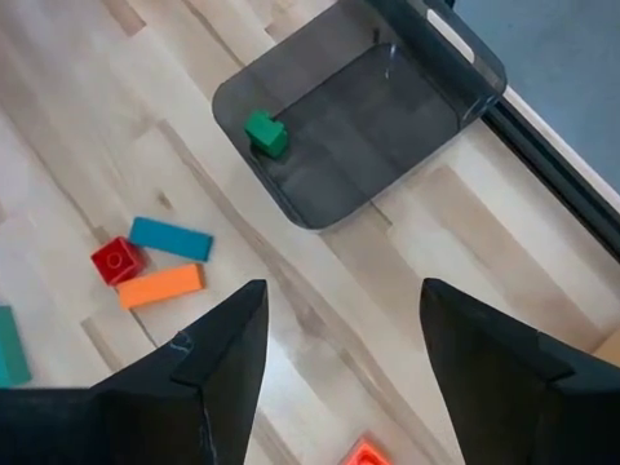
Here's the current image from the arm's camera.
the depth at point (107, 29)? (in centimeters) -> 43.1 cm
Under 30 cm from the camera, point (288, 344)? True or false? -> false
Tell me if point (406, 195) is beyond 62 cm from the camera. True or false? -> false
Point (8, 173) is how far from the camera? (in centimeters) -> 41.3 cm
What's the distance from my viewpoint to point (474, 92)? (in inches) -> 13.6 in
